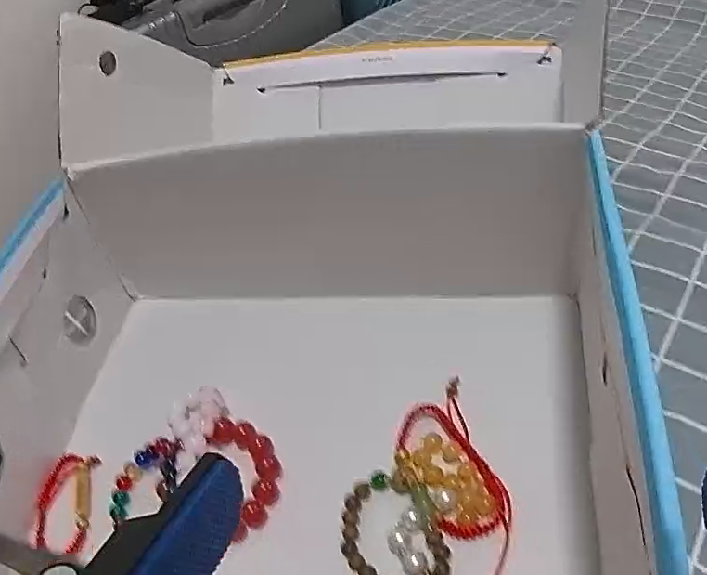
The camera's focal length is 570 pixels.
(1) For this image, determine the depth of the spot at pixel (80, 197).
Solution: Maybe 0.360 m.
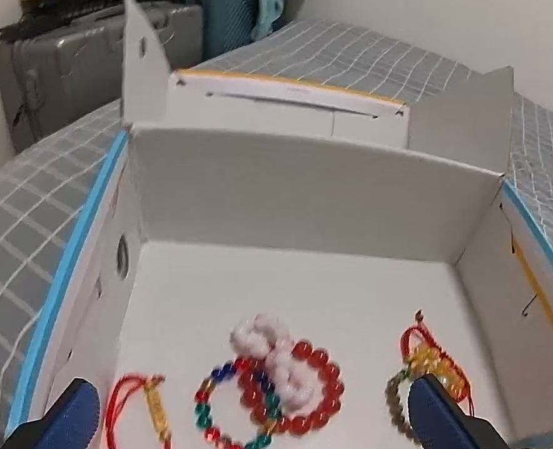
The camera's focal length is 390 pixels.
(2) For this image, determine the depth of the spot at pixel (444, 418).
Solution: Maybe 0.085 m.
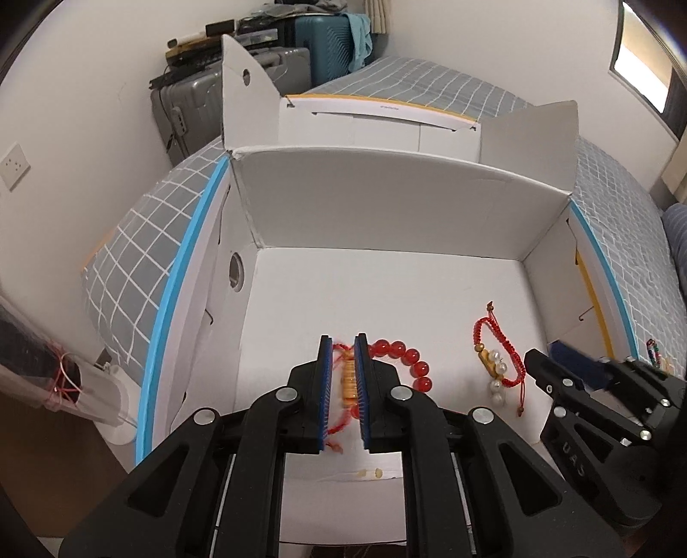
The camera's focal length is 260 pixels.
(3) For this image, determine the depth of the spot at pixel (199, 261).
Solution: Maybe 0.139 m.
